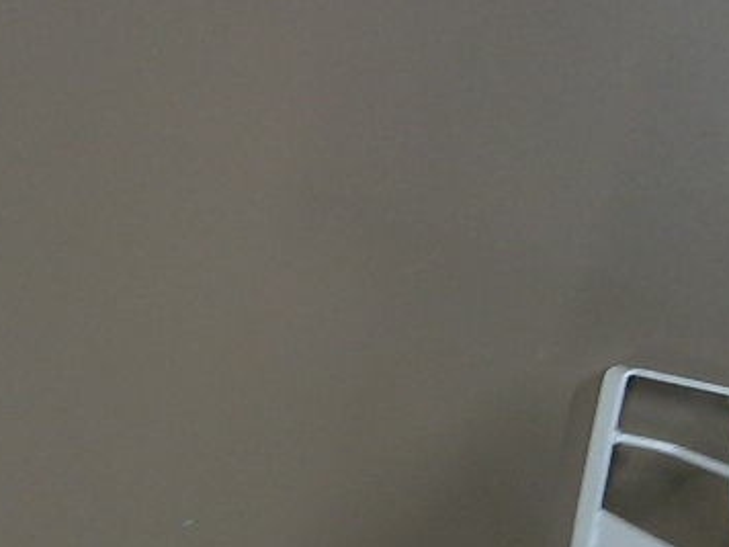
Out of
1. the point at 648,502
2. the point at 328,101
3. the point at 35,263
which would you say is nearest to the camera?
the point at 35,263

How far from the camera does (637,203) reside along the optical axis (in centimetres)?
38.0

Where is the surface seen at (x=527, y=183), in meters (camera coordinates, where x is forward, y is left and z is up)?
(0.369, -0.062, 0.035)

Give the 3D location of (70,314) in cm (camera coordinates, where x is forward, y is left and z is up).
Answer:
(33.0, 10.3, -1.4)

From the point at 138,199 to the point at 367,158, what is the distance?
3.35 inches

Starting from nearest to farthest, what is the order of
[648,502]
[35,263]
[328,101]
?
[35,263] < [328,101] < [648,502]

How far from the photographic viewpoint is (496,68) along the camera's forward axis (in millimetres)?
367

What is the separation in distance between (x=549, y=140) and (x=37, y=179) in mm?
191

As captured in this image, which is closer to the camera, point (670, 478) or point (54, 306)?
point (54, 306)

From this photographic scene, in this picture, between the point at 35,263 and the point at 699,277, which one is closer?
the point at 35,263

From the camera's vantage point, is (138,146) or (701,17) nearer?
(138,146)

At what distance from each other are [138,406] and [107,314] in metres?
0.035

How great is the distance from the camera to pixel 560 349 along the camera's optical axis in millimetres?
372

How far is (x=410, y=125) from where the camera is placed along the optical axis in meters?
0.359

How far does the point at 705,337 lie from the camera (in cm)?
38.6

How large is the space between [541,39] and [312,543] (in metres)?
0.210

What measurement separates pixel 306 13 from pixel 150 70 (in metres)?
0.061

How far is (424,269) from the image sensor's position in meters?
0.360

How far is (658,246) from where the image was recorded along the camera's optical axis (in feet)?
1.253

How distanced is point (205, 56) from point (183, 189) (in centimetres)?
4.8

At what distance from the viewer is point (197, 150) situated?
1.117 ft

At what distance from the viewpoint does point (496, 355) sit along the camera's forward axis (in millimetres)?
366

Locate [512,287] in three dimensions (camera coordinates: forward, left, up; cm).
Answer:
(36.8, -5.7, -0.6)
